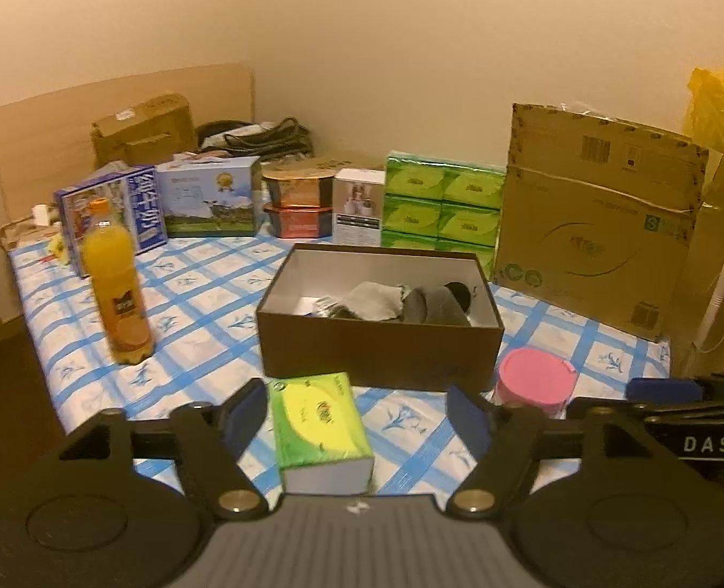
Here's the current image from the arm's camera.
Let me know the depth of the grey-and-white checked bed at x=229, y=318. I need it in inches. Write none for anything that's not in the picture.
none
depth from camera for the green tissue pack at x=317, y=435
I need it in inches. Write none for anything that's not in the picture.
About 15.8 inches.
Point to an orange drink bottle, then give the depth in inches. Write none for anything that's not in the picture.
x=119, y=292, 21.4 inches
